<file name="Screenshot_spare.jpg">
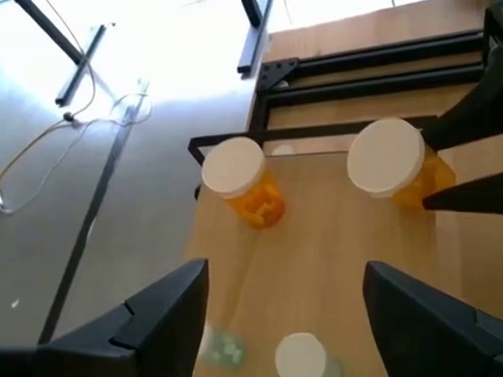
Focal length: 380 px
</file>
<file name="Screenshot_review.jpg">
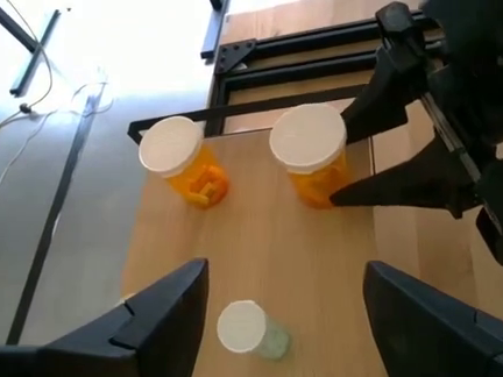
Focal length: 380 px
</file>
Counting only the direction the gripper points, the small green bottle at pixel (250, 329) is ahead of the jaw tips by 0.071 m.
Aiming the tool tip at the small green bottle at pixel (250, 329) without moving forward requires 0.012 m to the left and 0.071 m down.
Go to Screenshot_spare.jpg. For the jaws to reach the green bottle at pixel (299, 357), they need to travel 0.014 m to the right, 0.083 m down and 0.063 m forward.
